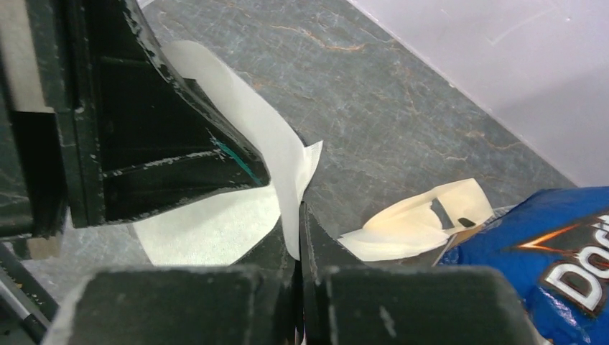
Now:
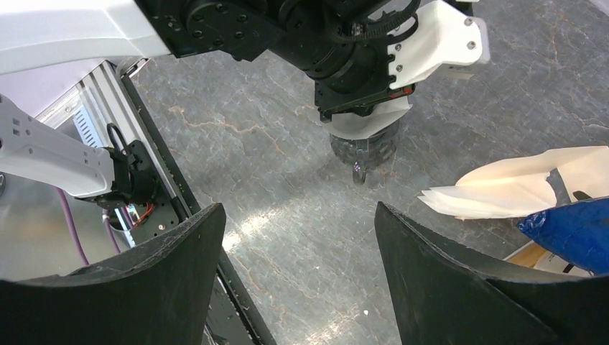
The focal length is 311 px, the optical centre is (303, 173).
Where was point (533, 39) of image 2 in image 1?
[393, 91]
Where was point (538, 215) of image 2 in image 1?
[453, 253]
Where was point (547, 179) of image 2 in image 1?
[431, 207]
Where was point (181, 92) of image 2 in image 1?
hidden
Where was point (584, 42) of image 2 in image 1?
[427, 93]
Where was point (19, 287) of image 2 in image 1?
on the gripper
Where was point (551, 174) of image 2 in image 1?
[433, 202]
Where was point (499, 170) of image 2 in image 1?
[400, 210]
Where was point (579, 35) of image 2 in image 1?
[423, 87]
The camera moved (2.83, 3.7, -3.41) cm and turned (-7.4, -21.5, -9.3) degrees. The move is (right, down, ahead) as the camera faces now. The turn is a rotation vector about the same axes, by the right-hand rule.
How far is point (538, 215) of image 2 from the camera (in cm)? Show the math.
In image 1: (453, 253)
Lens distortion: small
Without the rotation = (453, 253) rotated by (7.4, 21.5, 9.3) degrees = (610, 269)
Shift in x = 610 - 538 = 72 px
Pixels from centre = 610 - 303 = 307 px
Depth = (focal length * move right - pixels from centre * move ahead) / shift = (311 * 2.83 - 307 * (-3.41)) / 72 = (880.13 - (-1046.87)) / 72 = 1927 / 72 = 26.8 cm
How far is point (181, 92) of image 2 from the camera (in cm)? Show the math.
In image 1: hidden, so can't triangulate
Depth by eye: about 61.5 cm
